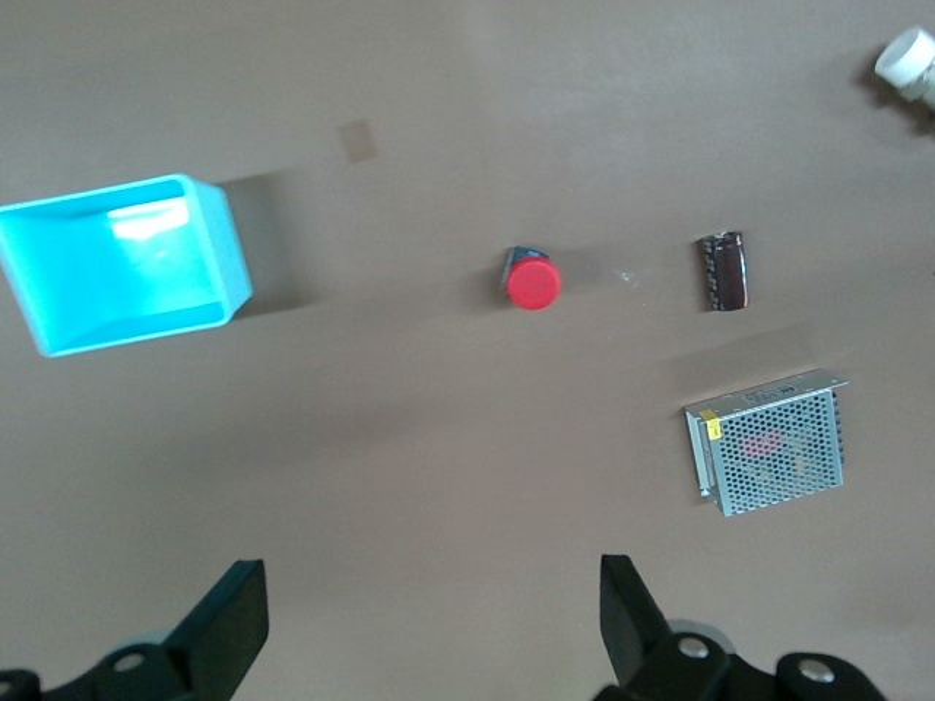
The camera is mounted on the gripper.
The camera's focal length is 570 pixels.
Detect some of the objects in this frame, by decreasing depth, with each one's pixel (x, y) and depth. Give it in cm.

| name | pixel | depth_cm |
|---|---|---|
| metal power supply | [779, 441] | 49.1 |
| blue plastic container | [124, 263] | 47.1 |
| dark brown cylinder | [723, 254] | 46.4 |
| bottle with red cap | [531, 278] | 40.7 |

